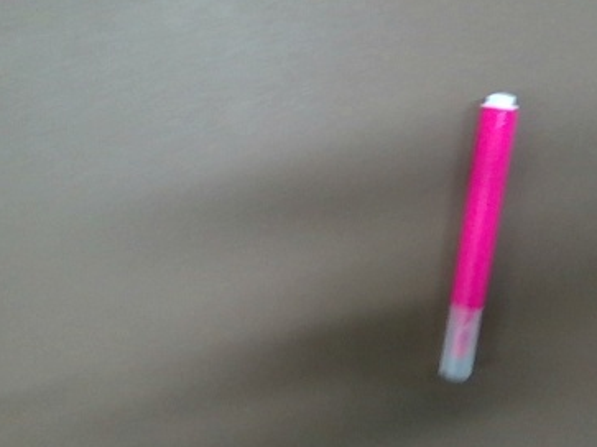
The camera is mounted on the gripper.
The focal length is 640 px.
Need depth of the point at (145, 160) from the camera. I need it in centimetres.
28.6 cm
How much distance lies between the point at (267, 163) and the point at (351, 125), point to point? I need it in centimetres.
4.0 cm
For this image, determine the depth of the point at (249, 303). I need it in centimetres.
30.1 cm
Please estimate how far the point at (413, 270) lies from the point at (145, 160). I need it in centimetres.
12.9 cm
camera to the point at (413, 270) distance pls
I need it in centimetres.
29.8 cm
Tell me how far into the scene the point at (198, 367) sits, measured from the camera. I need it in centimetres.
30.8 cm
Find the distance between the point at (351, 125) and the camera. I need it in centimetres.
28.3 cm
